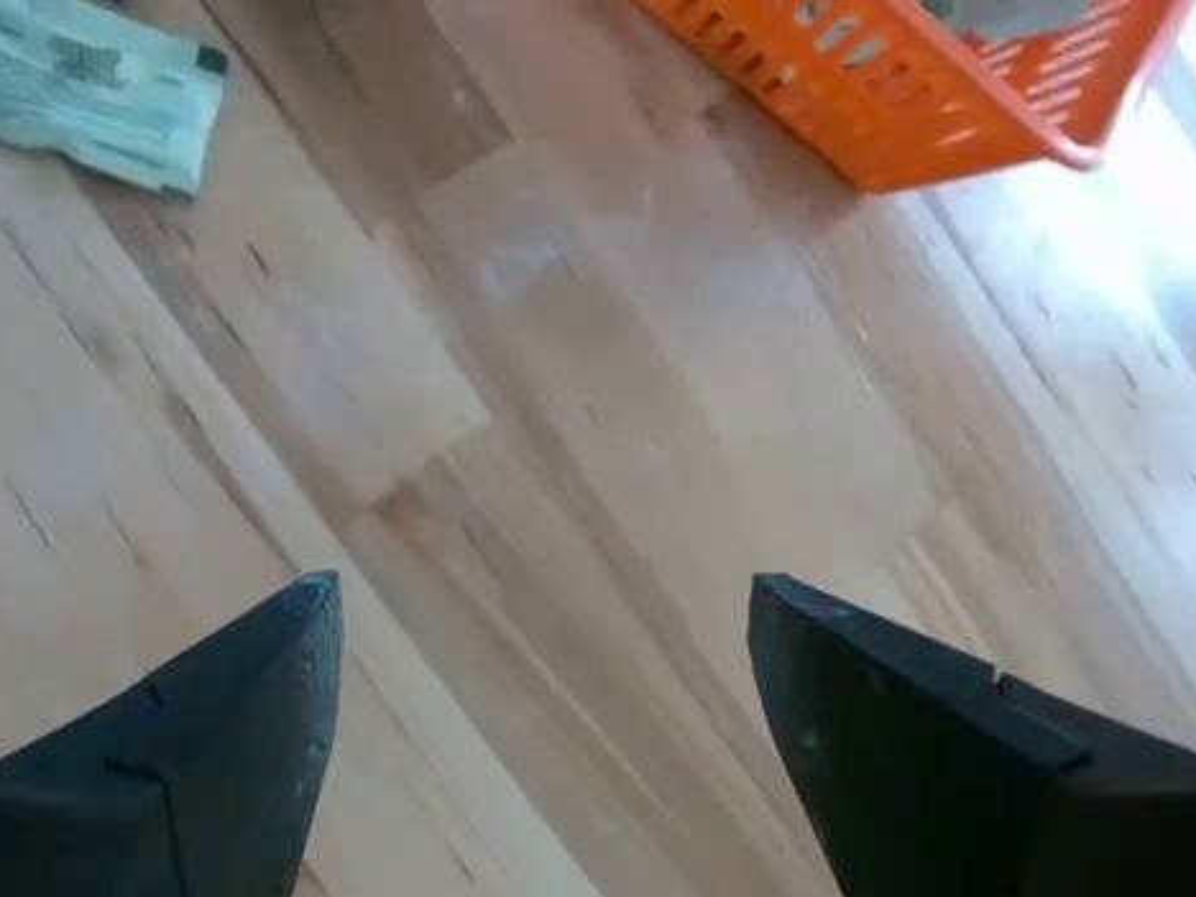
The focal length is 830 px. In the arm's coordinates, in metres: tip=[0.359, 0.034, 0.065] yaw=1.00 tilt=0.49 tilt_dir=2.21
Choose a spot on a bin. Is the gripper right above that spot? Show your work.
Bin: at (926, 75)
Where the gripper would land: (460, 581)
Gap right in the image ≈ 0.085 m
Gap up in the image ≈ 0.100 m
Image right, in the arm's axes = (cos(yaw), sin(yaw)) = (cos(1.00), sin(1.00)) = (0.540, 0.841)
Image up, in the arm's axes = (-sin(yaw), cos(yaw)) = (-0.841, 0.540)
Move = gap right × image right + gap up × image up = 0.085 × (0.540, 0.841) + 0.100 × (-0.841, 0.540) = (-0.038, 0.125) m
New position = tip + move = (0.359, 0.034) + (-0.038, 0.125) = (0.321, 0.159) m
Distance to move = √((-0.038)² + 0.125²) = 0.131 m
Lined up (within 0.02 m)? 0.131 ≥ 0.02, so no
